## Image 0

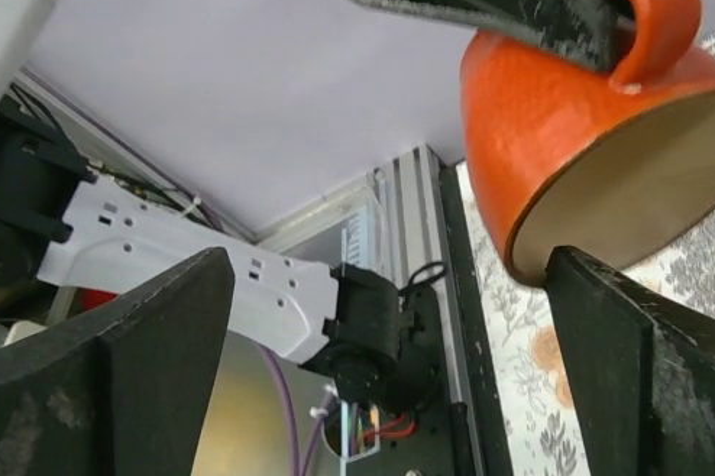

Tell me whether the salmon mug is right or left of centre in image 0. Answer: Right.
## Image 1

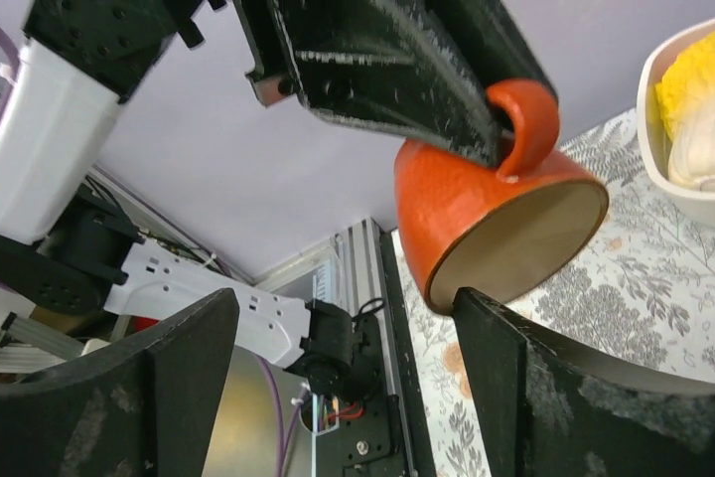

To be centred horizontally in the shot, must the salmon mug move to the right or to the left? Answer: Left.
